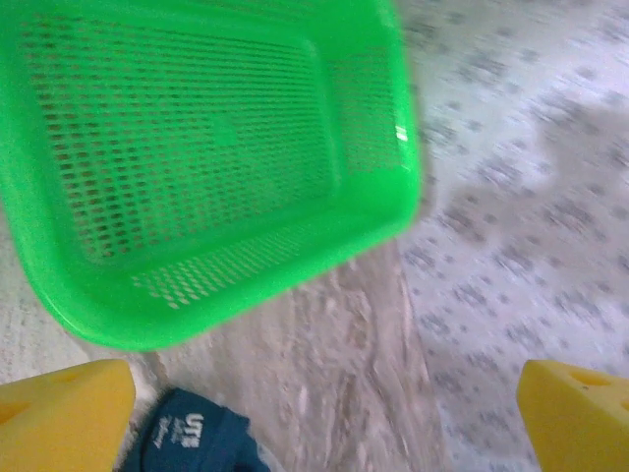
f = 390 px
EE-frame vertical error the navy cloth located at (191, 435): Down by 19.2 cm.
measured fingertip distance to the green basket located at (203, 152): 29.0 cm.
gripper lateral delta to the navy cloth: Left by 10.1 cm.
